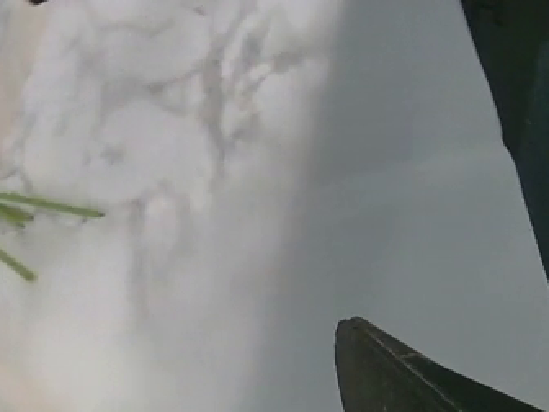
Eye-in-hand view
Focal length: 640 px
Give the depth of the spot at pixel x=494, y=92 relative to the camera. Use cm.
53.6 centimeters
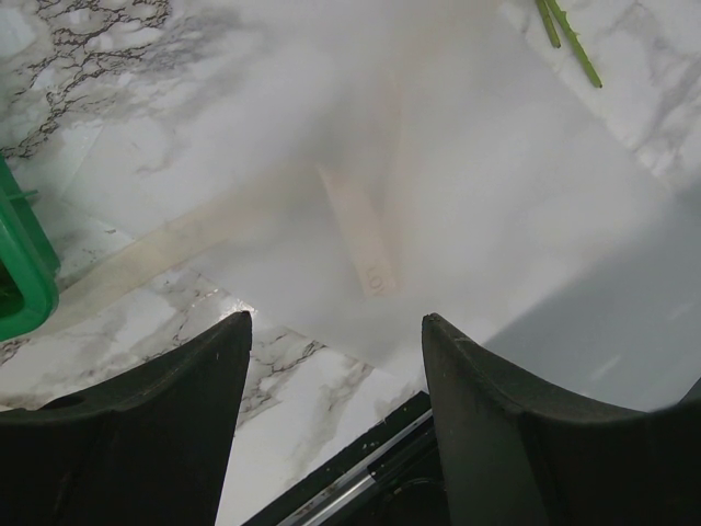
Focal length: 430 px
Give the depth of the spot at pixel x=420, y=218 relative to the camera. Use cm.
31.2 centimeters
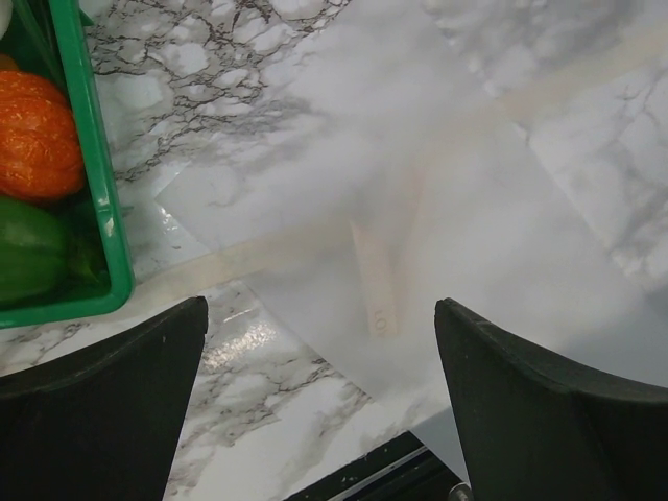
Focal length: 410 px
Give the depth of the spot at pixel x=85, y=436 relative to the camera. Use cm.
7.9 centimeters
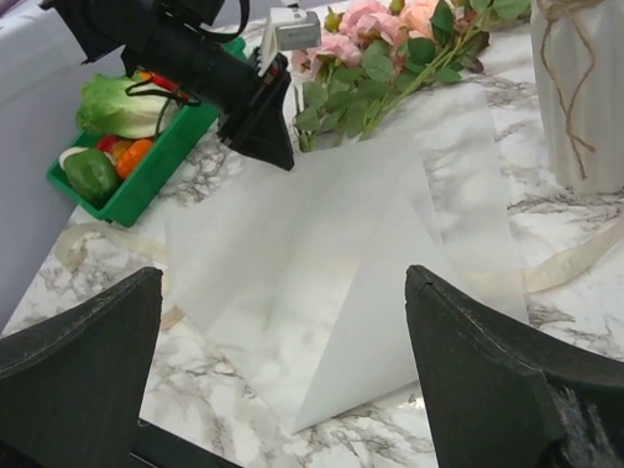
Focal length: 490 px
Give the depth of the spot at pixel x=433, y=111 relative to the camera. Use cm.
59.8 centimeters
